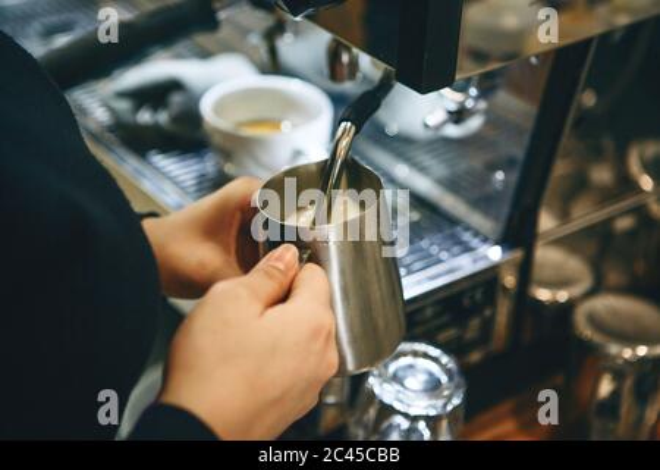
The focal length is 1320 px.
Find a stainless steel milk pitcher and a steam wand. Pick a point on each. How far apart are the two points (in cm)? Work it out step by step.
Stainless steel milk pitcher: at (343, 259), depth ≈ 72.2 cm
Steam wand: at (346, 140), depth ≈ 73.0 cm
Gap in the image plane ≈ 6.6 cm
Depth gap = 73.0 − 72.2 = 0.8 cm
Distance = √(gap in the image plane² + depth gap²) = √(6.6² + 0.8²) = 6.6 cm
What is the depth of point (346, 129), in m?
0.73
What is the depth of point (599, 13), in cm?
87.7
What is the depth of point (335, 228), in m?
0.71
